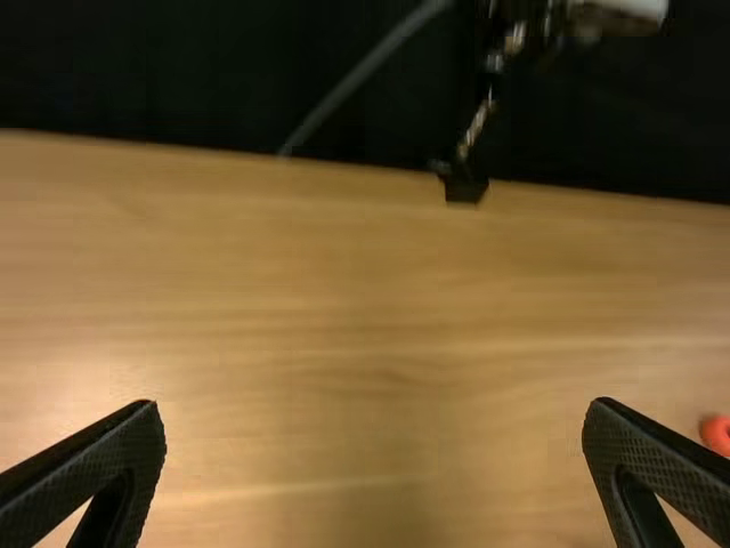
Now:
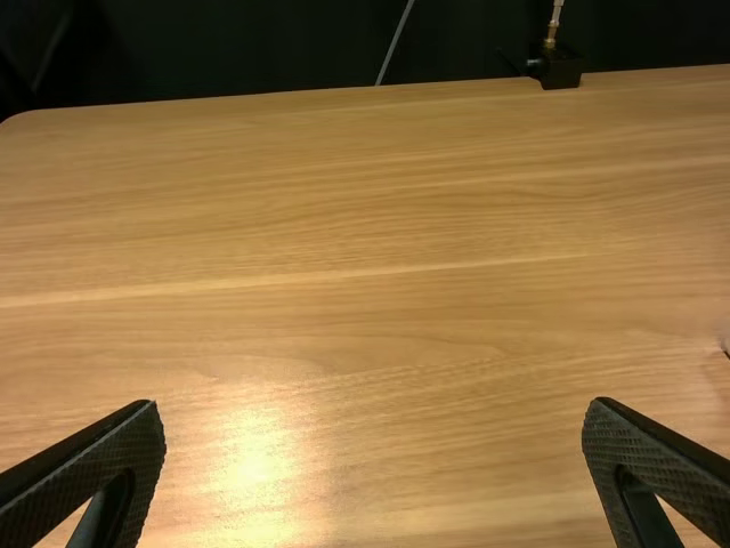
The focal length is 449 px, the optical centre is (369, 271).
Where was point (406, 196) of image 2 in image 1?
[290, 369]
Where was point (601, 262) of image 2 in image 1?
[450, 480]
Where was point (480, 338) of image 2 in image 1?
out of view
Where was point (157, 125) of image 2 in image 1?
[0, 187]
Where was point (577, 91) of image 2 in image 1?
[476, 212]
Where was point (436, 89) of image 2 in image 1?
[342, 181]
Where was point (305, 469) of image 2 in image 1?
out of view
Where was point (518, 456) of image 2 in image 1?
out of view
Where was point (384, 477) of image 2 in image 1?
out of view
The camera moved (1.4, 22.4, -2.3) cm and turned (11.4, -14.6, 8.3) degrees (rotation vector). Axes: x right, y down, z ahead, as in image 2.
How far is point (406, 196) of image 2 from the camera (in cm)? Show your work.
Same point in image 1: (290, 369)
Lens distortion: small
With the camera's turn undone = (290, 369) rotated by (-11.4, 14.6, -8.3) degrees = (427, 470)
Parallax in y = 470 − 196 = 274 px
Pixels from centre = 470 − 271 = 199 px
Depth = (focal length × move down − pixels from centre × move ahead) ÷ parallax = (449 × 22.4 − 199 × (-2.3)) ÷ 274 = (10057.6 − (-457.7)) ÷ 274 = 10515.3 ÷ 274 = 38.4 cm
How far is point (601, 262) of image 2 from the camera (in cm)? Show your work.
Same point in image 1: (450, 480)
Lens distortion: small
With the camera's turn undone = (450, 480) rotated by (-11.4, 14.6, -8.3) degrees = (642, 604)
Parallax in y = 604 − 262 = 342 px
Pixels from centre = 604 − 271 = 333 px
Depth = (focal length × move down − pixels from centre × move ahead) ÷ parallax = (449 × 22.4 − 333 × (-2.3)) ÷ 342 = (10057.6 − (-765.9)) ÷ 342 = 10823.5 ÷ 342 = 31.6 cm
